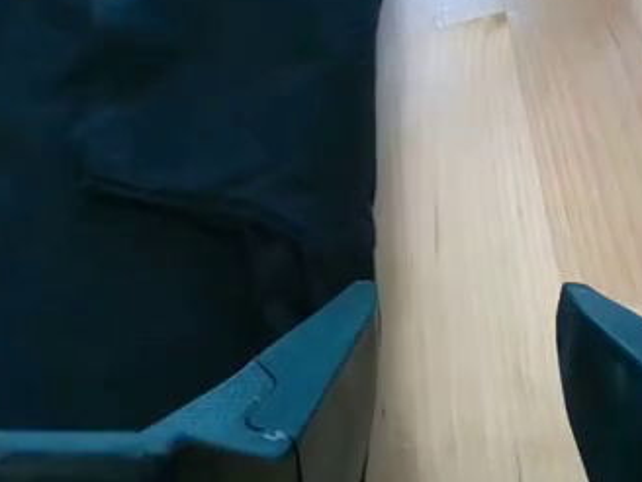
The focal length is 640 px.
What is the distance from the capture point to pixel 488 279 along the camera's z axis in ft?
0.638

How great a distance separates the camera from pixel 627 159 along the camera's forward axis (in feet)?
0.639

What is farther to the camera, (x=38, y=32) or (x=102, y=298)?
(x=38, y=32)

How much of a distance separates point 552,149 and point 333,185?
76mm

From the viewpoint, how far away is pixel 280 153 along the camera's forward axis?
23.6 centimetres

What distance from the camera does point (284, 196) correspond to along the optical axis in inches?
8.90

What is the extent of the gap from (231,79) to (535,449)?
0.182 meters

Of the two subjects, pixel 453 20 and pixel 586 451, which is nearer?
pixel 586 451

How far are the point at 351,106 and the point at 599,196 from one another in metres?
0.096

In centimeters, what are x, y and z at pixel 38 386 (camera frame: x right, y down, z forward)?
(-9.8, 5.0, 23.5)

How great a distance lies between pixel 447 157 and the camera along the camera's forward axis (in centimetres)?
22.2

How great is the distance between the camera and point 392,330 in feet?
0.654

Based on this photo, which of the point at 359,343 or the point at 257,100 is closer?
the point at 359,343

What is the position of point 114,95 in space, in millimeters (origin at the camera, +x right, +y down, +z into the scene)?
(-91, -66, 291)

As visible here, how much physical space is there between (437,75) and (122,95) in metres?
0.141

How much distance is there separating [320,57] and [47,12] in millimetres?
178

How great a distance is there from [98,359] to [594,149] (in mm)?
184

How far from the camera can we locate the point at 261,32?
26.9 centimetres

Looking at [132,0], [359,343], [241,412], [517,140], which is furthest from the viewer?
[132,0]

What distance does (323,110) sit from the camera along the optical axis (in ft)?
0.783

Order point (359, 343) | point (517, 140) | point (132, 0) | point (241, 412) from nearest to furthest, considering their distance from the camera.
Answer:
point (241, 412) → point (359, 343) → point (517, 140) → point (132, 0)

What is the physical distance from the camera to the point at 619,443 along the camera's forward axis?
0.252ft

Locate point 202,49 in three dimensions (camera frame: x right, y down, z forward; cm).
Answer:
(-5.1, -8.3, 27.7)
